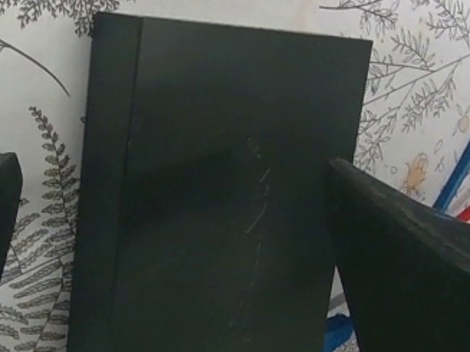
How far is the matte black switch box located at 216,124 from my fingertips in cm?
~2.2 centimetres
